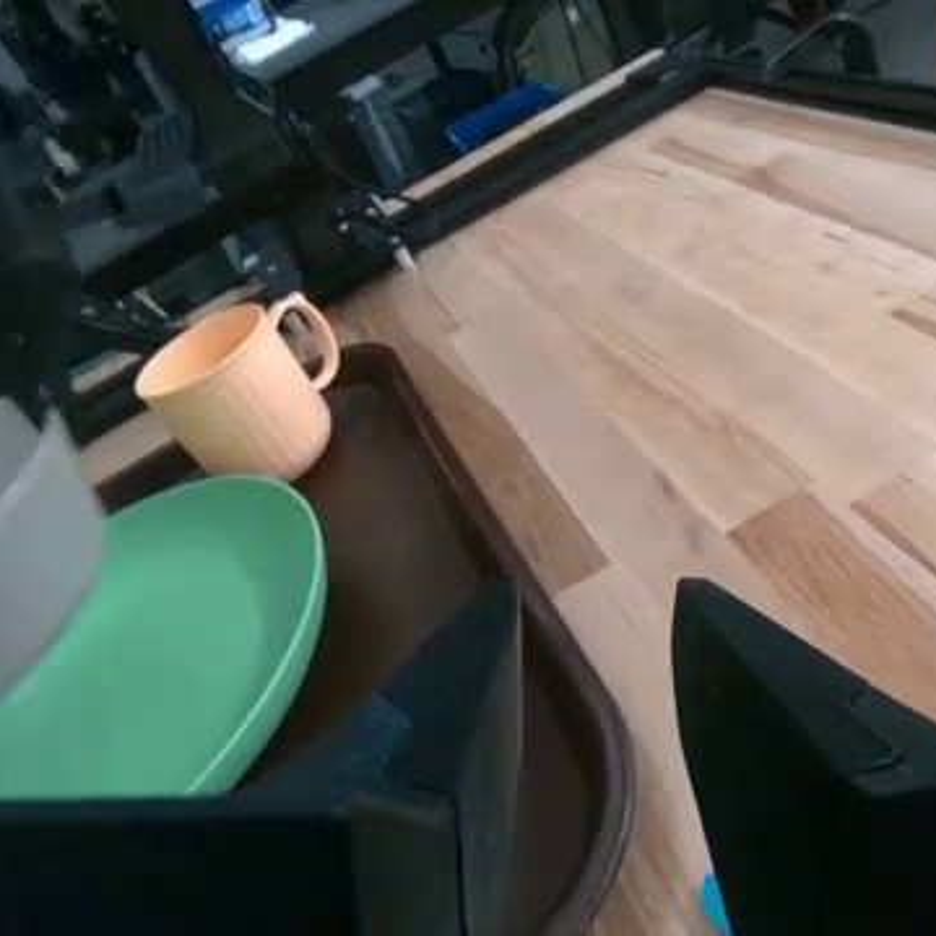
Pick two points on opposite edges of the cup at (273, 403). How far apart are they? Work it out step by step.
Real span ≈ 11.3 cm
Endpoints: (200, 320), (318, 455)
Span in pixels = √((318 - 200)² + (455 - 320)²) = 179 px
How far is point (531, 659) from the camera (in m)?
0.329
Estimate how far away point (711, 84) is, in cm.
74.8
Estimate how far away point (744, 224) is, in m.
0.533
